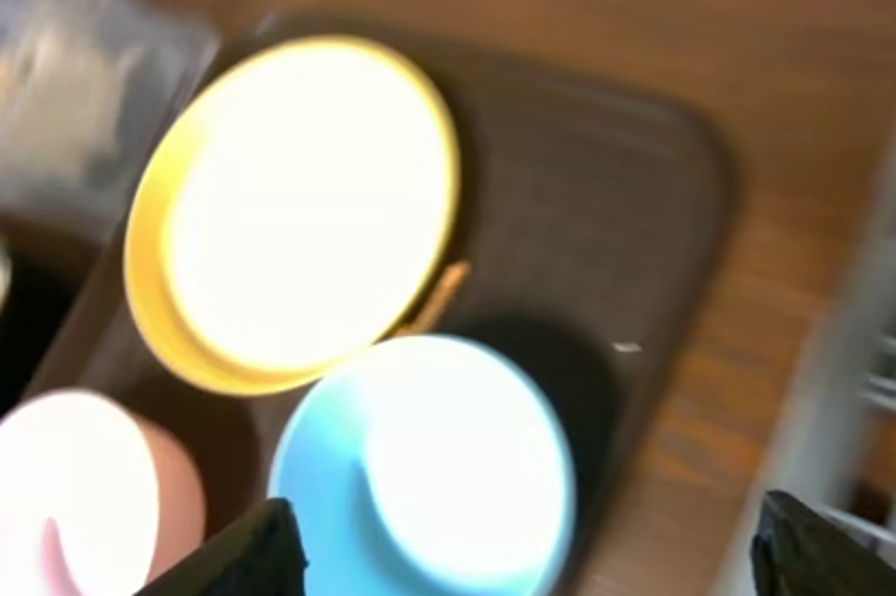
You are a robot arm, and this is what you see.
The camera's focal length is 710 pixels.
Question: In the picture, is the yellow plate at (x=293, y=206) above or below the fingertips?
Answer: Above.

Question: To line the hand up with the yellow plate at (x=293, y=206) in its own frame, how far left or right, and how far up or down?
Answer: Left 11.8 cm and down 4.0 cm.

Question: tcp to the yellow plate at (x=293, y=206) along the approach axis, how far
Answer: Approx. 28.7 cm.

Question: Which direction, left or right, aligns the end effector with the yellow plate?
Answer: left

